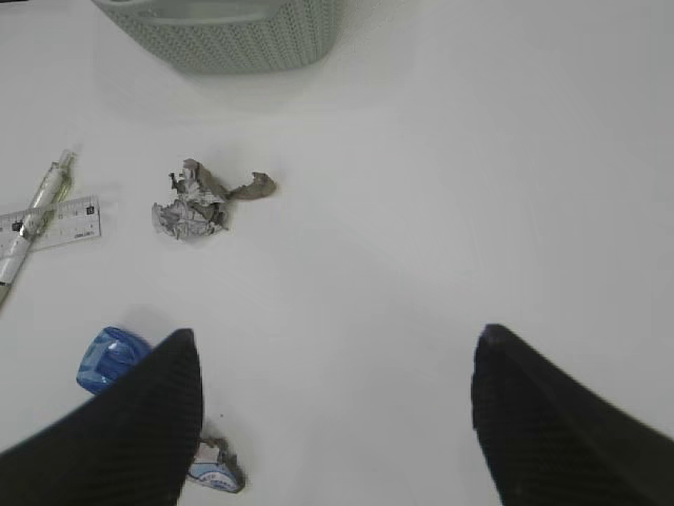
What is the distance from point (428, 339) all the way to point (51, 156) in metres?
0.279

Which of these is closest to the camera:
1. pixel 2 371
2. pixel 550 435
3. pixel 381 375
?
pixel 550 435

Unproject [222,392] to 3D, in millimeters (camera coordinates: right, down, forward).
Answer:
(-69, 95, 308)

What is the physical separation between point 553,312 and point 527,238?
45 millimetres

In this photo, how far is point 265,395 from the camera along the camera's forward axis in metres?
0.304

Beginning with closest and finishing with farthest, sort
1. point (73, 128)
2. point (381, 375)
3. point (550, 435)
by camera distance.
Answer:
1. point (550, 435)
2. point (381, 375)
3. point (73, 128)

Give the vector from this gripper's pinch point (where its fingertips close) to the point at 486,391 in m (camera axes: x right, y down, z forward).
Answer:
(0.032, 0.008, -0.011)

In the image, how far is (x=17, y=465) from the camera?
6.9cm

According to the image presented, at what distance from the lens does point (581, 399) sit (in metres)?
0.085

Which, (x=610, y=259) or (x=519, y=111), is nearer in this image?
(x=610, y=259)

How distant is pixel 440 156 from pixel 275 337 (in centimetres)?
15.3

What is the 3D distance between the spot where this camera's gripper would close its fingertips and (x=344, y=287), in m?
0.193

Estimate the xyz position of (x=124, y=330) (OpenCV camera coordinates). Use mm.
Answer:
(-133, 61, 323)

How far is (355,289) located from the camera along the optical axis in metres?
0.313

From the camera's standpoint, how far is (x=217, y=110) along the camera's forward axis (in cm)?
35.2

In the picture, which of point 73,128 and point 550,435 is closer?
point 550,435

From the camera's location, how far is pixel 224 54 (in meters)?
0.316

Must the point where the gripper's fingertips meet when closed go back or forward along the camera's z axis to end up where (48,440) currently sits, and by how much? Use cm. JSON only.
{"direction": "back", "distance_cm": 4.6}

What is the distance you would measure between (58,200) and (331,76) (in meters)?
0.201

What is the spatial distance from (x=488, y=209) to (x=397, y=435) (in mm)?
143

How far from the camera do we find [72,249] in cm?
33.7

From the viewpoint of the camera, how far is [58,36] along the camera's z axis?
14.94 inches

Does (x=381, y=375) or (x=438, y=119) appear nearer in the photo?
(x=381, y=375)

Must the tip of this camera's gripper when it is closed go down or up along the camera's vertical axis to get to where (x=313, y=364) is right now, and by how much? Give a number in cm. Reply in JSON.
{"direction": "down", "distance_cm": 5.2}

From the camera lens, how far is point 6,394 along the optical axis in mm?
321

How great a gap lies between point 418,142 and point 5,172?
280 millimetres

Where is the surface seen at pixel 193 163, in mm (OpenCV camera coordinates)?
(-90, -42, 319)
